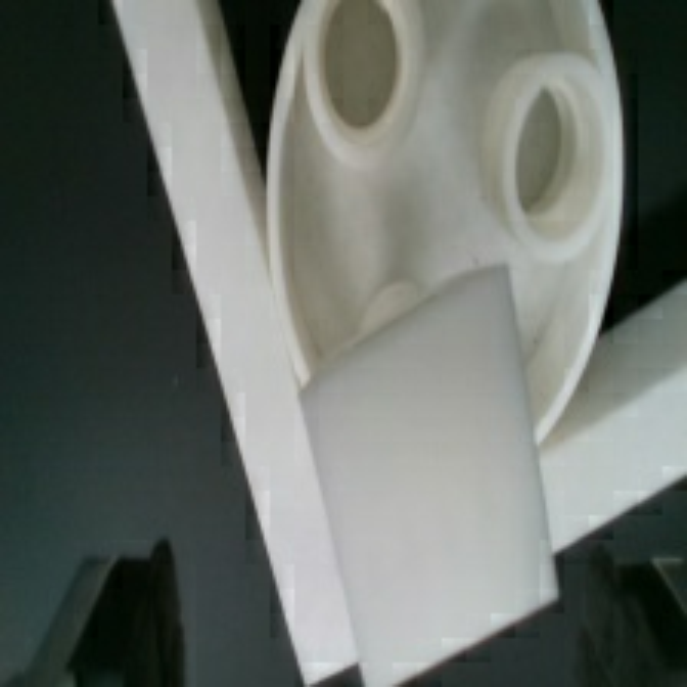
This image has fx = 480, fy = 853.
Is the spot at (633, 510) further away from the camera than the spot at (345, 191)? Answer yes or no.
yes

Checking: how far is the spot at (234, 65) from my camera right now?
Maybe 0.159 metres.

At what distance from the camera does the spot at (210, 507) appear?
I'd say 0.186 metres.

Checking: how far is the spot at (320, 375) from my camera right now?
About 0.080 metres.

What's the range from the camera to the spot at (504, 188)?
0.142 metres, roughly.

Judge whether the spot at (299, 498) lies more than 0.1 metres away from the camera. Answer yes or no.
yes

